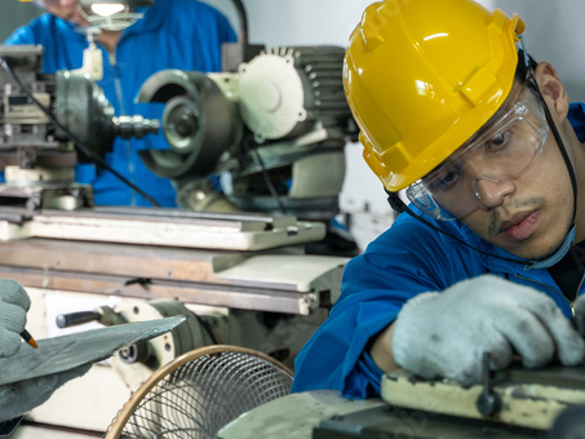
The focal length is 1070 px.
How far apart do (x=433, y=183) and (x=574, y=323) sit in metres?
0.49

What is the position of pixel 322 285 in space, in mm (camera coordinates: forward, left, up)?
(2041, -57, -127)

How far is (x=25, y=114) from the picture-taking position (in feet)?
8.79

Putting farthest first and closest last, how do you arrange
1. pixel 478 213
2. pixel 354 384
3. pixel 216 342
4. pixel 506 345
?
pixel 216 342, pixel 478 213, pixel 354 384, pixel 506 345

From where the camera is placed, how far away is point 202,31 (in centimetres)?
369

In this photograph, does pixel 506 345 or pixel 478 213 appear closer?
pixel 506 345

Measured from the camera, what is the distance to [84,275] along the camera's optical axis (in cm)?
235

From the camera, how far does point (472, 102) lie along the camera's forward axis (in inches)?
56.1

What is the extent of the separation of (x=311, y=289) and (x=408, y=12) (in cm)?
72

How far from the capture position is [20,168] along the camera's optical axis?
105 inches

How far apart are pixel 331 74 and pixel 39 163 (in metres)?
0.77

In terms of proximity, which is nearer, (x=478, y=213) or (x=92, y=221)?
(x=478, y=213)

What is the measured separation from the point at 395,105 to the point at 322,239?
1.06 meters

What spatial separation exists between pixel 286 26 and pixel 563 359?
317 centimetres

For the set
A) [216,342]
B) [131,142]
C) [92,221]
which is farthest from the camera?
[131,142]

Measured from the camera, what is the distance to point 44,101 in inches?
104

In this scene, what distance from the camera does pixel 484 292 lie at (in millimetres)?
994

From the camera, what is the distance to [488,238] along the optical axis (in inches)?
59.9

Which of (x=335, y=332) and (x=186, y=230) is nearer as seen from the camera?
(x=335, y=332)

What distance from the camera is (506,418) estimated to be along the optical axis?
0.89 m

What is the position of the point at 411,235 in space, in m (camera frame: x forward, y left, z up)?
(1.59, -0.18, -0.02)

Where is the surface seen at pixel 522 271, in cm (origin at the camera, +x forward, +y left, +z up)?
(156, -34, -8)

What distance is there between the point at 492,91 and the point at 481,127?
2.1 inches
